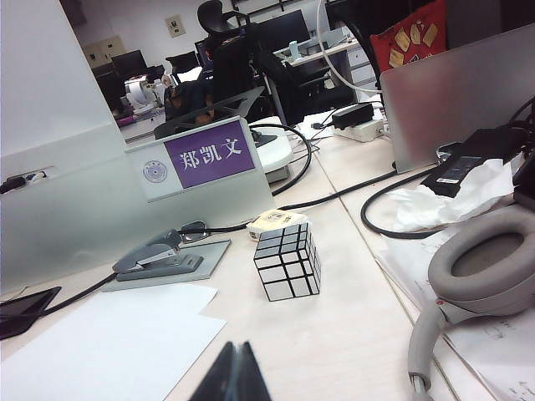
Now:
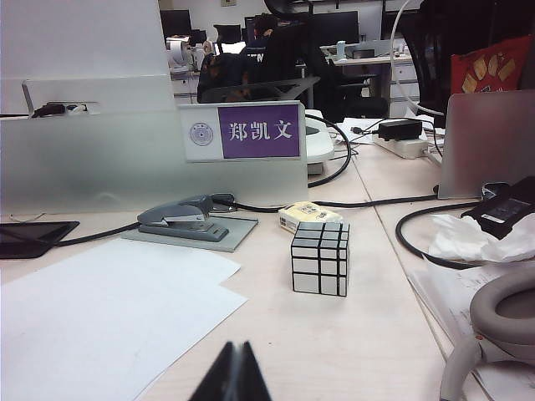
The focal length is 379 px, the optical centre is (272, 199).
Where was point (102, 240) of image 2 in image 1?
[84, 299]
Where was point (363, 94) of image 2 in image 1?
[327, 87]
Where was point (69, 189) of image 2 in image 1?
[44, 256]
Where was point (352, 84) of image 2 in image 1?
[312, 81]
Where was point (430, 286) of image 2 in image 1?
[395, 263]
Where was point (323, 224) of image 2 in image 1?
[283, 229]
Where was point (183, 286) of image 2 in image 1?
[164, 325]
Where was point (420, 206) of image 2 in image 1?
[381, 186]
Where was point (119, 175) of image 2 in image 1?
[88, 231]
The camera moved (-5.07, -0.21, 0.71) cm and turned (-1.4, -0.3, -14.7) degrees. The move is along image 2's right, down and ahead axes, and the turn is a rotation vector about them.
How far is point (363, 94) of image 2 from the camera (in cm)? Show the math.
Same point in image 1: (327, 87)
Lens distortion: small
With the camera's turn undone = (327, 87) rotated by (1.4, 0.3, 14.7) degrees = (357, 95)
Shift in x = 357 − 363 = -6 px, too small to triangulate
Depth ≈ 356.7 cm
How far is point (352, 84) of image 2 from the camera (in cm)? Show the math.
Same point in image 1: (312, 81)
Lens distortion: small
With the camera's turn undone = (312, 81) rotated by (1.4, 0.3, 14.7) degrees = (344, 85)
Shift in x = 344 − 352 = -8 px, too small to triangulate
Depth ≈ 342.5 cm
